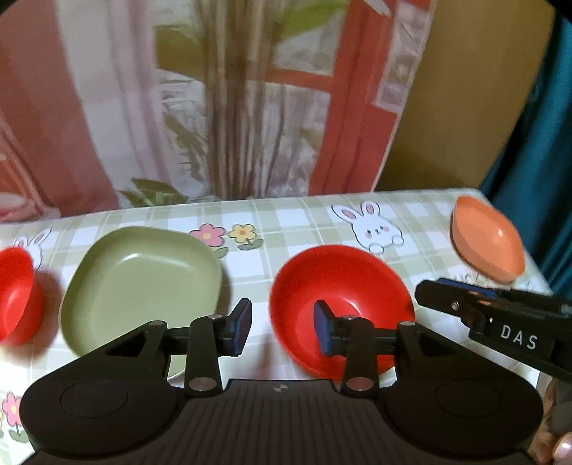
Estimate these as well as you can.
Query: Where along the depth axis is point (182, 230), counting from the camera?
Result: approximately 11.3in
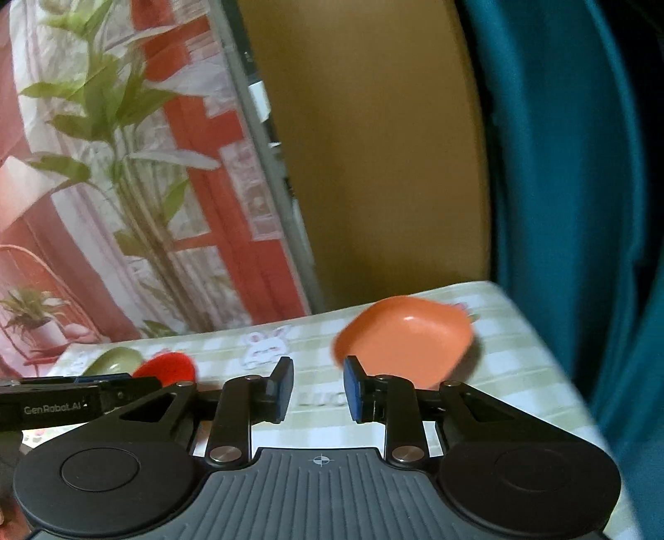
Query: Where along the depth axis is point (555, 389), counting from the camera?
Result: approximately 9.3in
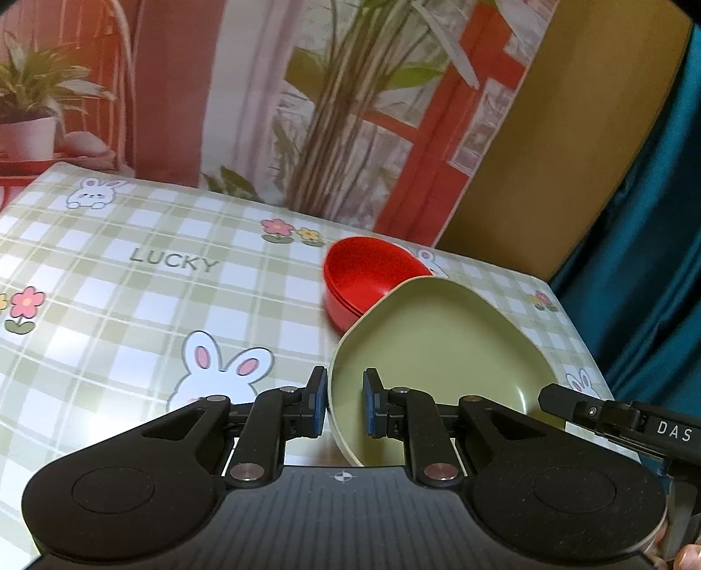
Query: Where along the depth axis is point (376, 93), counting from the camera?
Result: approximately 14.3in
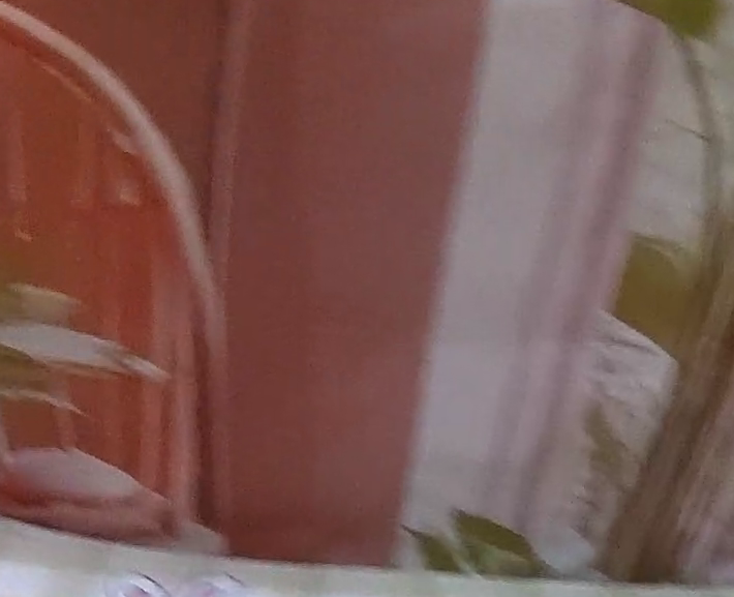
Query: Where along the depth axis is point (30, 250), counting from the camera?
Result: approximately 13.7in
